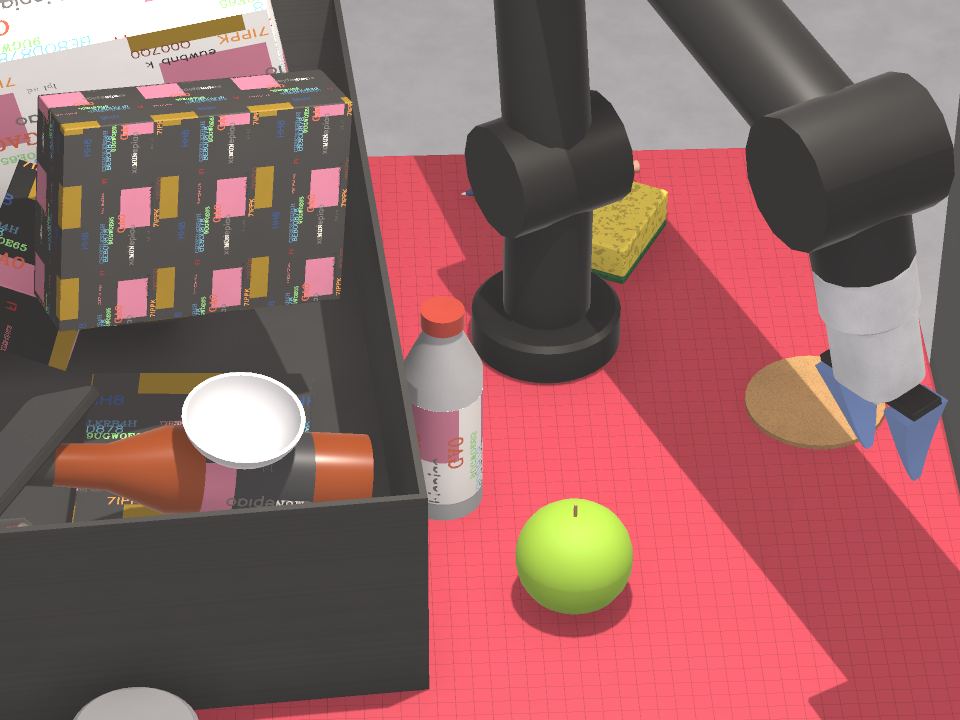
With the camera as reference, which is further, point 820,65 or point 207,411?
point 207,411

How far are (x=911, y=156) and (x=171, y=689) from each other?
61.9cm

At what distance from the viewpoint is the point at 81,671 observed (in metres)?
2.240

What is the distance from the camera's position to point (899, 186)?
2011 millimetres

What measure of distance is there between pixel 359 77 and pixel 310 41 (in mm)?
1515

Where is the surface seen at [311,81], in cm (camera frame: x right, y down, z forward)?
(-11.6, -19.2, 236.8)

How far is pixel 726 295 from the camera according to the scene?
262.2cm

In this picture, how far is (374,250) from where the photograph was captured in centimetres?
241.0

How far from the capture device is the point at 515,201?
2.438m

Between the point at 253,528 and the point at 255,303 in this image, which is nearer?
the point at 253,528

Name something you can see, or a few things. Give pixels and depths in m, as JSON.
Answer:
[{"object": "bottle", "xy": [207, 484], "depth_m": 2.305}, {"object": "coaster", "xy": [799, 406], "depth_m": 2.514}]

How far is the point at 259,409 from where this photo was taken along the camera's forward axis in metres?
2.329

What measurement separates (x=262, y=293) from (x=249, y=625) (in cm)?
26.4

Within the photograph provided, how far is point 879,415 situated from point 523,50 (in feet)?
1.255

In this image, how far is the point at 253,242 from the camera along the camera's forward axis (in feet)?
7.745

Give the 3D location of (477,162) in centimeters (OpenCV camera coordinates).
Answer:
(-0.2, -14.2, 247.2)

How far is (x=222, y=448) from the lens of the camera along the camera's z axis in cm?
230.5

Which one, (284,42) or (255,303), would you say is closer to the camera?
(255,303)
